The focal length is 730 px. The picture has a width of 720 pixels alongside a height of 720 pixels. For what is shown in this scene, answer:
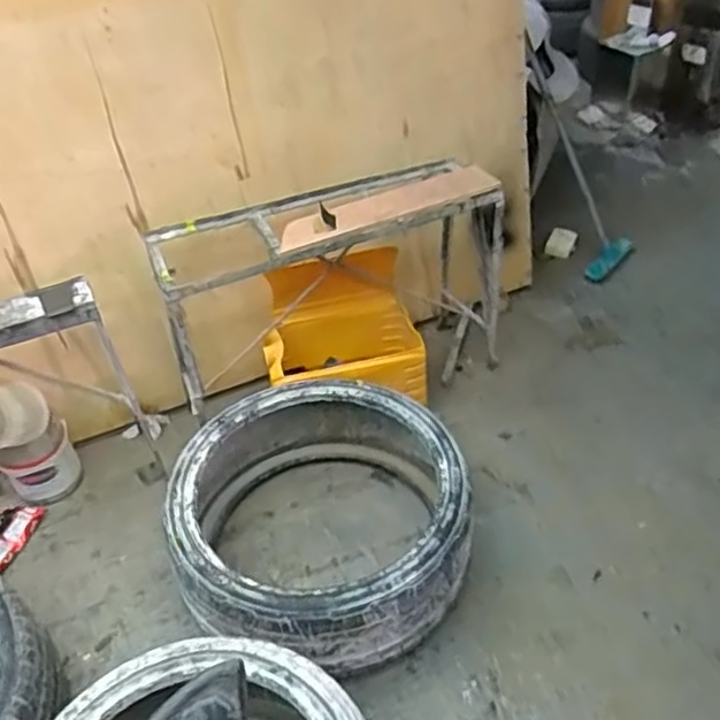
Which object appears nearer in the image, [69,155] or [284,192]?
[69,155]

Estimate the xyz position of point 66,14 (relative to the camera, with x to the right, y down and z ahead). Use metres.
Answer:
(-0.605, -0.712, 1.498)

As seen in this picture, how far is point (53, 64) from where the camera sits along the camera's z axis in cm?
153.0

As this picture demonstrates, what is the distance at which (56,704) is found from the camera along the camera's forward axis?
1.26 metres

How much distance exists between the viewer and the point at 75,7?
1.50m

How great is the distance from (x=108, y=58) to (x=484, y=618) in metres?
1.43

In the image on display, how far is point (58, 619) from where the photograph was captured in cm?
152.6

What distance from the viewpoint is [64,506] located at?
1.77 meters

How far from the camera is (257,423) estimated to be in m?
1.67

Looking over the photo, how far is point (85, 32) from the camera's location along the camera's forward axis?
1530 millimetres

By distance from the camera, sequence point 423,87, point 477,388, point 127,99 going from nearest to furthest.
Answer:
point 127,99 → point 423,87 → point 477,388

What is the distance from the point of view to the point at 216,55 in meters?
1.64

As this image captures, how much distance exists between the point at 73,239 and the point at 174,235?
0.815 feet

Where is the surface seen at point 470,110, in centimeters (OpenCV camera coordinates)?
(28.5, -64.0, 187.1)

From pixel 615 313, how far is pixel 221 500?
1.25 meters

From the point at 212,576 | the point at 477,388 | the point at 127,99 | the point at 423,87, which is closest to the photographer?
the point at 212,576

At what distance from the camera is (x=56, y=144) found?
1.60 meters

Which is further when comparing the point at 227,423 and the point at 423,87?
the point at 423,87

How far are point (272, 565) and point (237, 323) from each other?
0.65 meters

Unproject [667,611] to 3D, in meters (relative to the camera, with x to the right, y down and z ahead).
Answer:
(0.623, 0.509, 1.474)

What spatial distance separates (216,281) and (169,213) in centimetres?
36.1

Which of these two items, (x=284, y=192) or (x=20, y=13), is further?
(x=284, y=192)

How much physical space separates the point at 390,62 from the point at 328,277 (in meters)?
0.53
